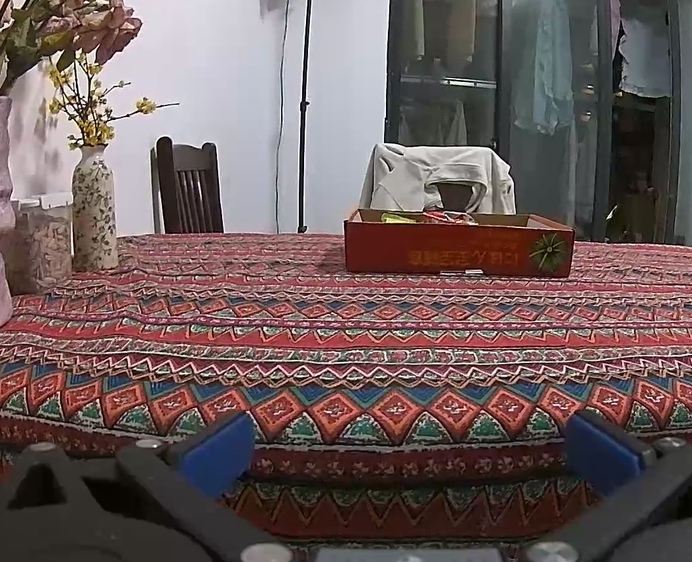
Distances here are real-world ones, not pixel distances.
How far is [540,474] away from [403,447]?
0.09m

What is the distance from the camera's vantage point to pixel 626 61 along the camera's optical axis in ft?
8.96

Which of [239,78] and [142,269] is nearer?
[142,269]

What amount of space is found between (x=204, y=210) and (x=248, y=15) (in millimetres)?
900

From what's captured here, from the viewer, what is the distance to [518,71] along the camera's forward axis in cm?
248.2

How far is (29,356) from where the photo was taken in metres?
0.35

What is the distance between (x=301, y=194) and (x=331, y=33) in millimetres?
790

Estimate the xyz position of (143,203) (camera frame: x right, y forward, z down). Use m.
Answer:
(-0.492, 1.104, -0.187)

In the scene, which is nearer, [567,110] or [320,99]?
[320,99]

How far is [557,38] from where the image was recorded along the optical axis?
2386mm

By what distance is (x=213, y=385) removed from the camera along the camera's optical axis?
32.9 centimetres

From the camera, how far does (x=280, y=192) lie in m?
2.19

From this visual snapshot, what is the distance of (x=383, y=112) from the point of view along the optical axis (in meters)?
2.21

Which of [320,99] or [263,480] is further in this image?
[320,99]

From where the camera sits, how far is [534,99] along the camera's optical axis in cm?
252.8

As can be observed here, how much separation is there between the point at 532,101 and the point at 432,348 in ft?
8.51

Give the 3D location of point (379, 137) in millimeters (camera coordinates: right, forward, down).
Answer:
(148, 2236, -677)
